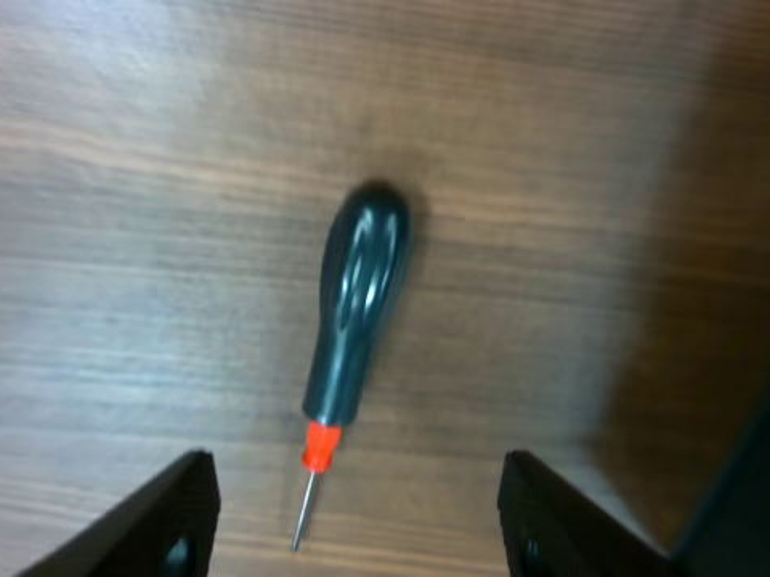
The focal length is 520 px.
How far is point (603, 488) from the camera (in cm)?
19.4
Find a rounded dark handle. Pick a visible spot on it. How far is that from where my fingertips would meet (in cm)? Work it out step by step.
Where the fingertips would meet: pixel (357, 474), depth ≈ 9.5 cm
Rounded dark handle: pixel (368, 254), depth ≈ 13.5 cm
Forward = object depth − fingertip depth = 13.5 − 9.5 = 4.0 cm
Right of the fingertips ≈ 0.2 cm
Down from the fingertips ≈ -4.3 cm
Distance = √(forward² + right² + down²) = √(4.0² + 0.2² + (-4.3)²) = 5.9 cm
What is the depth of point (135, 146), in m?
0.144
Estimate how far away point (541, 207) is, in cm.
15.0
